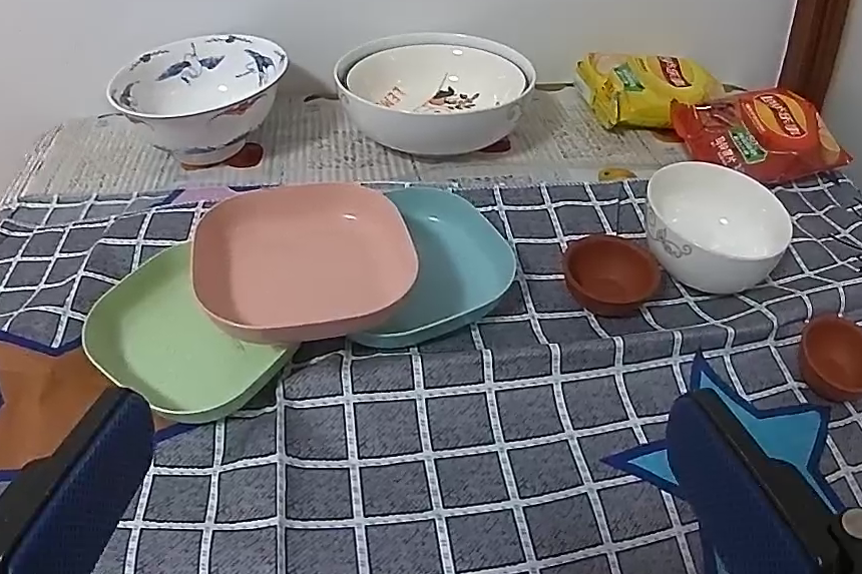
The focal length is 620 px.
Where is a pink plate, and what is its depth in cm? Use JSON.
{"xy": [291, 264], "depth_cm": 42.2}
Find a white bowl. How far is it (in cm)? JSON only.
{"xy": [714, 223], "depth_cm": 47.2}
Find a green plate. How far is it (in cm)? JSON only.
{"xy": [151, 337], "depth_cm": 40.0}
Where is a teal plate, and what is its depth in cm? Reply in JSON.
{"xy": [463, 260], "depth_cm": 46.6}
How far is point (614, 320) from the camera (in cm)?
42.3
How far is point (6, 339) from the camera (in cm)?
36.4
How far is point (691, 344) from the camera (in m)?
0.38
